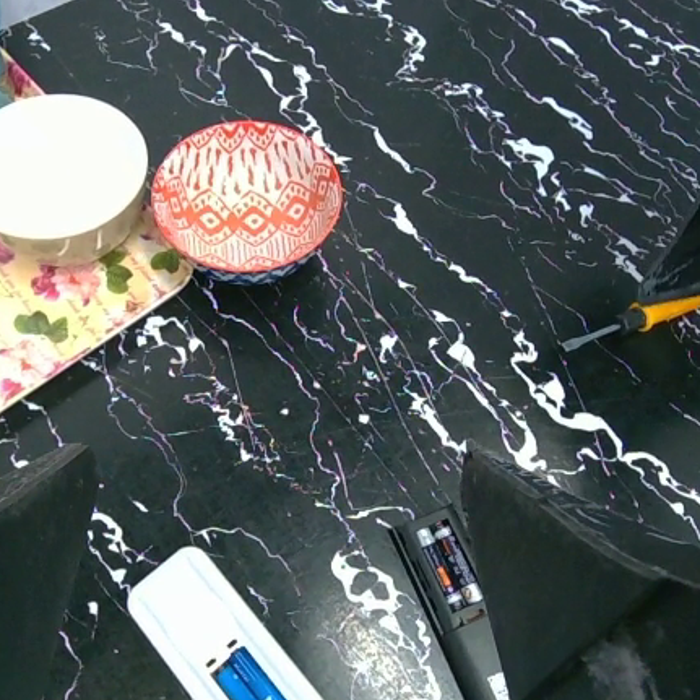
Pushing the white remote control leftward: does that bring it nearer the image centre?
(A) yes
(B) no
=> (B)
The black remote would fall on which page of a book spread, right or left, if the image is printed as-is?
(A) right
(B) left
=> (A)
To make space for a caption beside the white remote control, away from the black remote, should the image be padded on the left or right edge?
(A) left
(B) right
=> (A)
